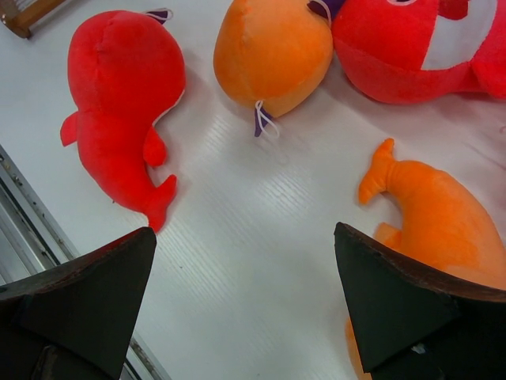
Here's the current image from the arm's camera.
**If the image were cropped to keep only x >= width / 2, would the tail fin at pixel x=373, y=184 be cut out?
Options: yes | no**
no

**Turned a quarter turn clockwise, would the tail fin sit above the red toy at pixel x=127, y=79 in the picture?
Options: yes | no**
no

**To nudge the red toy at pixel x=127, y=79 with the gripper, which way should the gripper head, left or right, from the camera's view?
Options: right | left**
left

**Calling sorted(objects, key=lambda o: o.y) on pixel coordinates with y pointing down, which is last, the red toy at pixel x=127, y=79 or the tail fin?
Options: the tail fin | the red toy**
the tail fin

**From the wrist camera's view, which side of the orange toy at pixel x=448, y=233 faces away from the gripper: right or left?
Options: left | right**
right

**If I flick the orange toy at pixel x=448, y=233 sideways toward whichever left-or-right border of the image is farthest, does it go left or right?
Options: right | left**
left

